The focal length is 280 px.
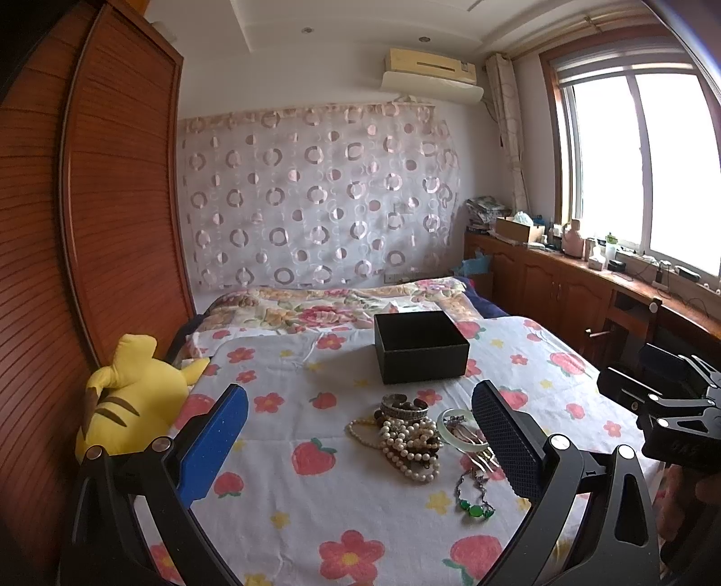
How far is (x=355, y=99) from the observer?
69.67 inches

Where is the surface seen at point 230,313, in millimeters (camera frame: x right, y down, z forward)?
(-619, 35, 1221)

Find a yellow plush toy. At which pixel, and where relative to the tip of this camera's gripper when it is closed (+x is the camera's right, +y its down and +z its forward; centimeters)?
(131, 401), offset (-51.7, 18.0, 30.8)

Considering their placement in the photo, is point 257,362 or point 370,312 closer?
point 257,362

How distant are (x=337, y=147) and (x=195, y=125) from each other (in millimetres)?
1222

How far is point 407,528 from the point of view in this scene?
0.612 feet

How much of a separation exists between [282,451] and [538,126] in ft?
8.31

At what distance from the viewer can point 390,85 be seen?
167.6cm

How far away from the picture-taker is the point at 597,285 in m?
1.03

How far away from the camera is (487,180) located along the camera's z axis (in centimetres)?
216.7

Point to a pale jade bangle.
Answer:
(460,428)

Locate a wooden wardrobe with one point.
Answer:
(113,203)

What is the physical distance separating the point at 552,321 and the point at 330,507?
1676 mm

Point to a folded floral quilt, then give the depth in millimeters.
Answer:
(338, 307), 1377 millimeters

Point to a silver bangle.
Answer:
(403, 406)

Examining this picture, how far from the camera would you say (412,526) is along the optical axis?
18.7 cm

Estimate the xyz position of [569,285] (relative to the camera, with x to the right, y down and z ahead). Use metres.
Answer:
(1.179, -0.119, 1.233)

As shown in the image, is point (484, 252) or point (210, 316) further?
point (484, 252)

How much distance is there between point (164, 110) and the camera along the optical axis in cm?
77.5

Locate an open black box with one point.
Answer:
(422, 345)

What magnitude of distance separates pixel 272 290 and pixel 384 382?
1.25 m

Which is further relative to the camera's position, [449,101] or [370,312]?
[449,101]

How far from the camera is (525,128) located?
1.66 metres
